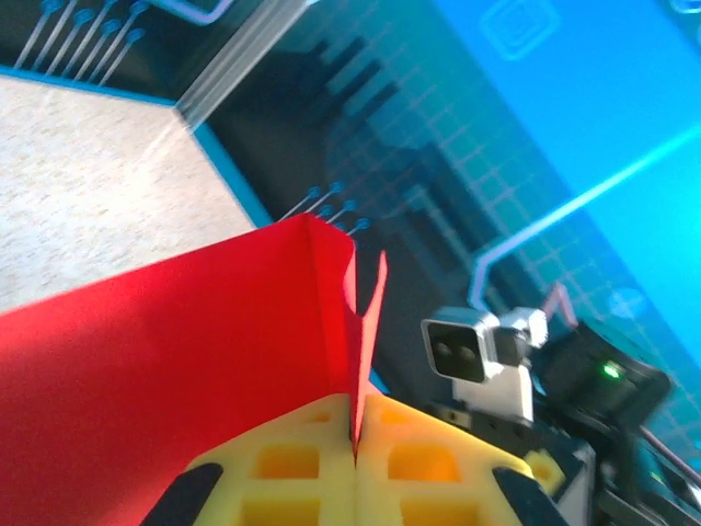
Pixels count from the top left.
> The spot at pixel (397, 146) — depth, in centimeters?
I'd say 66.1 cm.
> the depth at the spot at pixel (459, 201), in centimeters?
Maybe 64.1 cm.
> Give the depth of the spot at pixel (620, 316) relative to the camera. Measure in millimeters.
Roughly 588 mm from the viewpoint.
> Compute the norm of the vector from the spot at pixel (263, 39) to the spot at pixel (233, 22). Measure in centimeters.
Estimated: 5.1 cm.
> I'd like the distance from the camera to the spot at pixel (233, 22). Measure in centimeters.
Approximately 65.4 cm.
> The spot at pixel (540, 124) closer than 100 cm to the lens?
Yes
